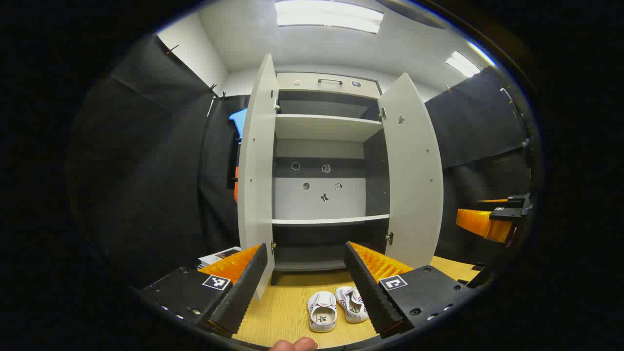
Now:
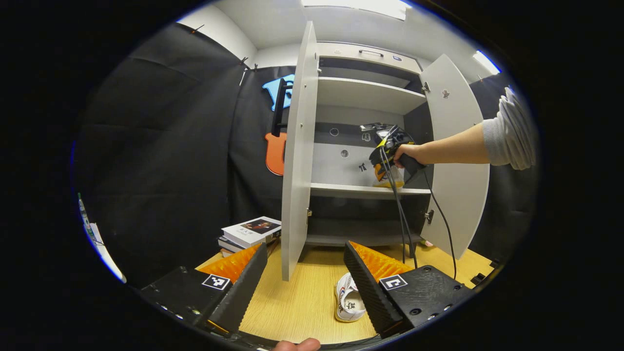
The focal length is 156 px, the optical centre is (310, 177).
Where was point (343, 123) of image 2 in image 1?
[303, 156]
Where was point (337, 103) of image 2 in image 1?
[296, 136]
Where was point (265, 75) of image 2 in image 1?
[232, 104]
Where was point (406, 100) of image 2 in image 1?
[363, 128]
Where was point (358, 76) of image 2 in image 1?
[316, 108]
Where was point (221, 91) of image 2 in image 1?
[190, 123]
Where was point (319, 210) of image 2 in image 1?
[286, 239]
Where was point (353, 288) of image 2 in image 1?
[320, 305]
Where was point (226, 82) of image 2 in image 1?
[195, 113]
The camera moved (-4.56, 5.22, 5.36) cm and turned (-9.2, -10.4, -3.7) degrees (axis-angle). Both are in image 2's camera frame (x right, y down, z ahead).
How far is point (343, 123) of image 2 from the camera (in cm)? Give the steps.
Same point in image 1: (303, 156)
Lens distortion: too large to triangulate
Depth by eye ≈ 73.9 cm
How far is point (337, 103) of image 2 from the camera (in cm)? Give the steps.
Same point in image 1: (296, 136)
Lens distortion: too large to triangulate
Depth by eye ≈ 69.6 cm
